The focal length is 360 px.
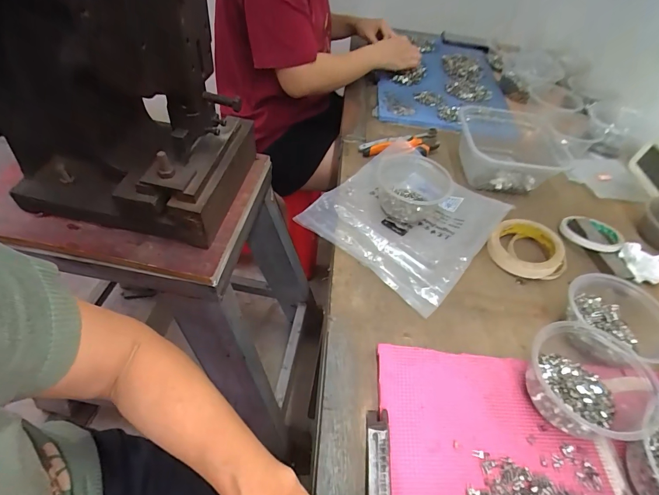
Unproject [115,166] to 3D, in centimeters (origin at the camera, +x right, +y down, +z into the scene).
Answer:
(-30.8, -11.6, 51.9)

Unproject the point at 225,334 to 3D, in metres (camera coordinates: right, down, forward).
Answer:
(-0.178, 0.150, 0.620)

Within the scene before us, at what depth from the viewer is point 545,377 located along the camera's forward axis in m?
0.379

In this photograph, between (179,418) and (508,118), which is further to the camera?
(508,118)

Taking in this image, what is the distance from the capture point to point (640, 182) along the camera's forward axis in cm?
67.7

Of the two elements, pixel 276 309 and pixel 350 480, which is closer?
pixel 350 480

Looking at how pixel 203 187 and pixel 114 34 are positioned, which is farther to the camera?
pixel 203 187

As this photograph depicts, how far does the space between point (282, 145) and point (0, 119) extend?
0.496m

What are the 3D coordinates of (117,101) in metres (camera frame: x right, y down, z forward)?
(-0.255, -0.175, 0.433)

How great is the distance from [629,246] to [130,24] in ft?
2.266

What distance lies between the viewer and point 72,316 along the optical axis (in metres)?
0.276

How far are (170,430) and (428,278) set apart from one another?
345mm

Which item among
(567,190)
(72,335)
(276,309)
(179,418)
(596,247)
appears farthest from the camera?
(276,309)

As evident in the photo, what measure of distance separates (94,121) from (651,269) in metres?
0.791

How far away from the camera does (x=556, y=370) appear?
0.388 m

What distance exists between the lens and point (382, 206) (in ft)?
1.817

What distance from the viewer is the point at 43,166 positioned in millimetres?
519

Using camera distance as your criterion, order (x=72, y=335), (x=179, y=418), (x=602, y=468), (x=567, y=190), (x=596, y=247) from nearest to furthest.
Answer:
(x=72, y=335), (x=179, y=418), (x=602, y=468), (x=596, y=247), (x=567, y=190)

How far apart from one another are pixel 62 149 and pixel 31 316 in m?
0.374

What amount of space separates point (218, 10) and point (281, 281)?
0.655 metres

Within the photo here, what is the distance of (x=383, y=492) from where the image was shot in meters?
0.312

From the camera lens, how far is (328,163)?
2.848 feet

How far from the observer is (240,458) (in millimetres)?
293
